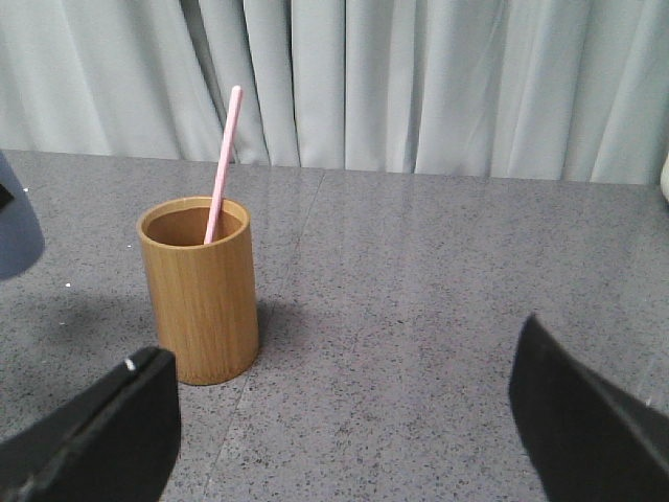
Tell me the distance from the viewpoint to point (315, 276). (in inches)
21.6 inches
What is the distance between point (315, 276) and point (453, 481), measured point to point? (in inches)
10.2 inches
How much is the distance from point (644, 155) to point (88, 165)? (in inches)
32.4 inches
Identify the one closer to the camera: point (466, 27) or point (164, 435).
point (164, 435)
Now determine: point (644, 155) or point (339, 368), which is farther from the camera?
point (644, 155)
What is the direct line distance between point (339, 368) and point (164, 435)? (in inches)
13.1 inches
